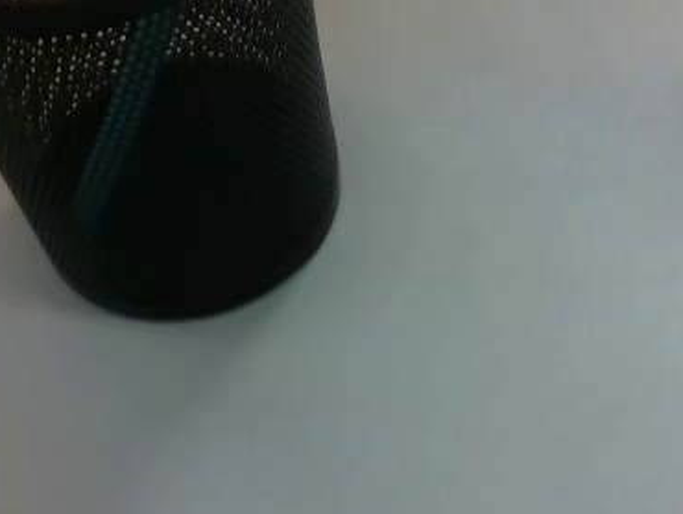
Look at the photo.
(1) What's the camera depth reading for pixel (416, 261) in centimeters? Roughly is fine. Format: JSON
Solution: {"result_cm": 27}
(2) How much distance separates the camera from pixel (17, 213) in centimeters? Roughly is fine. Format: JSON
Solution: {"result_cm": 29}
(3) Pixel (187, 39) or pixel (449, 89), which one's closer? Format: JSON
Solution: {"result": "pixel (187, 39)"}
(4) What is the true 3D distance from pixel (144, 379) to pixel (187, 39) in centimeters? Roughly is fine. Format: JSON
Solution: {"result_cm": 9}
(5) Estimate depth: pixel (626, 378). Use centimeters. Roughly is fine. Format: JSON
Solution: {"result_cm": 25}
